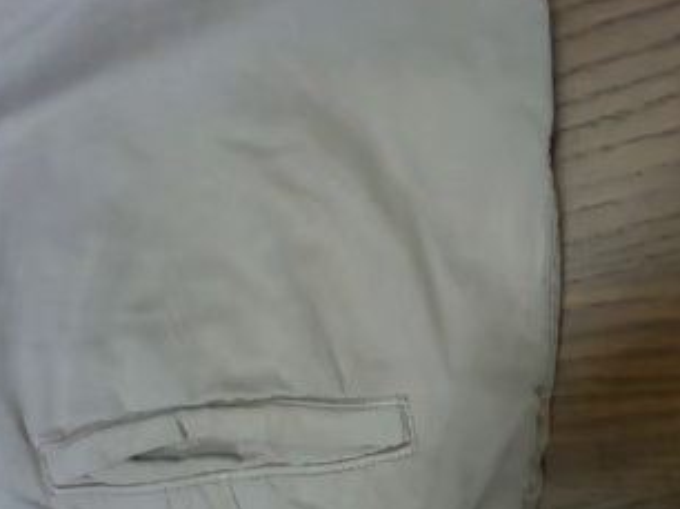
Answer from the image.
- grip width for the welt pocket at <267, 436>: 1.1 inches.
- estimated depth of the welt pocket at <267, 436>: 10.9 inches.
